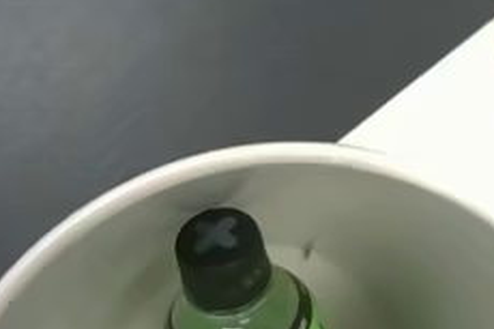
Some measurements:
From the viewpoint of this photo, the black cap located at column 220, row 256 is 11.1 in away.
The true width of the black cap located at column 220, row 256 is 1.1 in.
